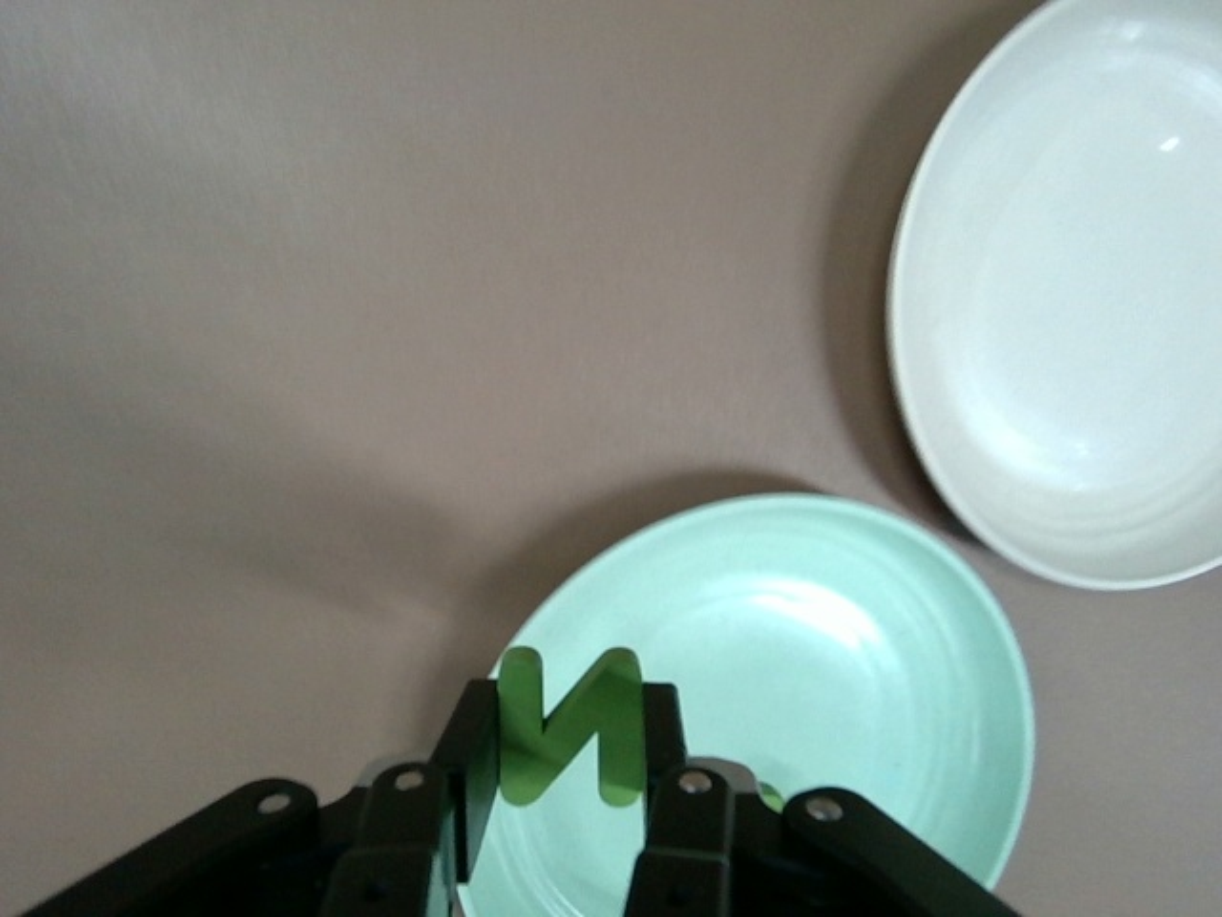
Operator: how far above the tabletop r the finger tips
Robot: about 78 millimeters
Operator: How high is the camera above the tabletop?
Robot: about 230 millimeters
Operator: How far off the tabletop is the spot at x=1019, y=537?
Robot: about 15 millimeters
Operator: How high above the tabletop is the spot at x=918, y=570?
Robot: about 18 millimeters
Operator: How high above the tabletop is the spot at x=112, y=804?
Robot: about 0 millimeters
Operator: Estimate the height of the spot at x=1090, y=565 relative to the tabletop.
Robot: about 18 millimeters
